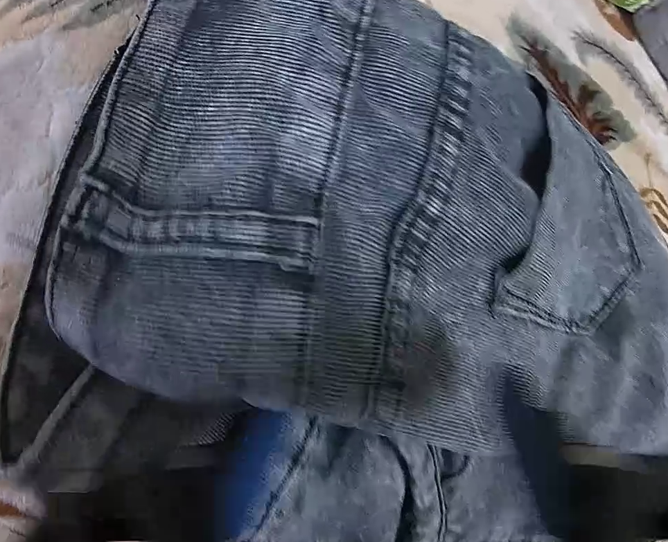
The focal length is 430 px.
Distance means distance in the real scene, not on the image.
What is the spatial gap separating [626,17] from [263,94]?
0.526m

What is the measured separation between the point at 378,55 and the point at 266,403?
0.338ft

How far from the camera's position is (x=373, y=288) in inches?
4.39

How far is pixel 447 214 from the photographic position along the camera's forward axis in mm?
115

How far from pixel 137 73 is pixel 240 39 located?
2.9cm

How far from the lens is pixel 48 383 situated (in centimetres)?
10.4

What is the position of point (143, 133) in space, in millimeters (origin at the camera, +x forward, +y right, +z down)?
(97, -49, -34)

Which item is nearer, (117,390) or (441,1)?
(117,390)

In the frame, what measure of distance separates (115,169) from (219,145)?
0.028 metres

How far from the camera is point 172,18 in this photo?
0.096 meters

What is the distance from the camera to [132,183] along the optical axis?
9.7 cm

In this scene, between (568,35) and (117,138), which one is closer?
(117,138)

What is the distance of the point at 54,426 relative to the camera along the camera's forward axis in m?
0.102

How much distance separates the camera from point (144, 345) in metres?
0.096

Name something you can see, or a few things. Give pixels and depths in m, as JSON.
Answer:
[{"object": "grey-blue corduroy-look jeans", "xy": [303, 198], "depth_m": 0.106}]

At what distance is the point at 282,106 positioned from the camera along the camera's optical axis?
10.4 cm

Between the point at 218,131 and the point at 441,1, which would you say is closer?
the point at 218,131

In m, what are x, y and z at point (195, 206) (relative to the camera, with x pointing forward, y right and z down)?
(0.100, -0.034, -0.015)
